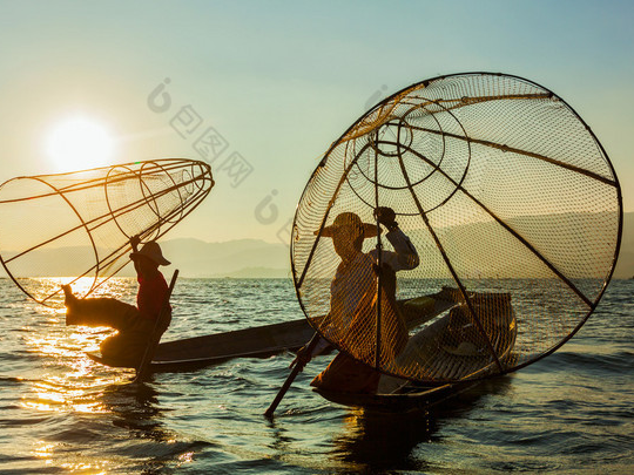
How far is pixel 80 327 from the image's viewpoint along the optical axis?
62.7 feet

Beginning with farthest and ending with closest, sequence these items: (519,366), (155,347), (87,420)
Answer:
(155,347) > (87,420) > (519,366)

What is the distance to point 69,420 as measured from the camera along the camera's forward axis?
6.44 m

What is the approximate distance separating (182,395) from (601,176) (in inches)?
222

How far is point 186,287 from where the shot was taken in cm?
7064

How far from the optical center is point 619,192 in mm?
5463

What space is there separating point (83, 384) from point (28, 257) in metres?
2.14

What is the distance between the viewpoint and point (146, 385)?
8.69 metres

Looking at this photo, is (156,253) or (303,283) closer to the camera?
(303,283)

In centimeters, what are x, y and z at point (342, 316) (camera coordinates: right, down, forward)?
(25, 77, 604)

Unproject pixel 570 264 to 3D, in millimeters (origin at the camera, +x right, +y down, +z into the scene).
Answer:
(2430, 260, 5990)

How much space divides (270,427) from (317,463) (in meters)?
1.39

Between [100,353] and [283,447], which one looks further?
[100,353]

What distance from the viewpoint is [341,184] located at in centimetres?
634

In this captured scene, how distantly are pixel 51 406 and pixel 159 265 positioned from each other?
2444mm

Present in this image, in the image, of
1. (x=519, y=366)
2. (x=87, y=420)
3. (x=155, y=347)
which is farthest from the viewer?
(x=155, y=347)

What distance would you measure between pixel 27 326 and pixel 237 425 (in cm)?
1391

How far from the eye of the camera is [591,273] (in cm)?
571

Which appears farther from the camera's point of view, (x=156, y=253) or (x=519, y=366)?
(x=156, y=253)

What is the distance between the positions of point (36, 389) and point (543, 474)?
6456 millimetres

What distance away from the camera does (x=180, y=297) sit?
4203 cm

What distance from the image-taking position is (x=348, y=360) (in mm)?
6144

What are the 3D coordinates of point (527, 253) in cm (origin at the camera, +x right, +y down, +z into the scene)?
(213, 17, 630)
